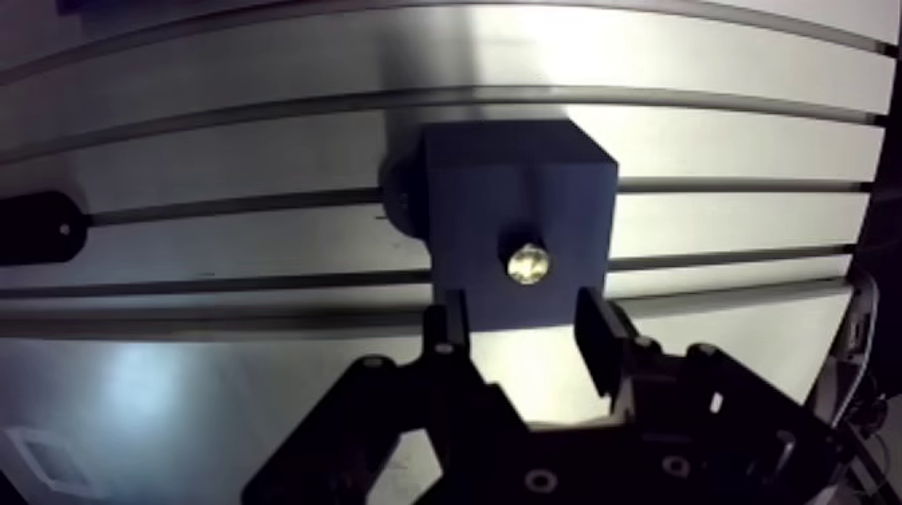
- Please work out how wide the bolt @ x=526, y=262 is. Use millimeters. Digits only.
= 16
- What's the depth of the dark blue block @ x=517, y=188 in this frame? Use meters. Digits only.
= 0.191
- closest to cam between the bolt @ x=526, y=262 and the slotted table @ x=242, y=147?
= bolt
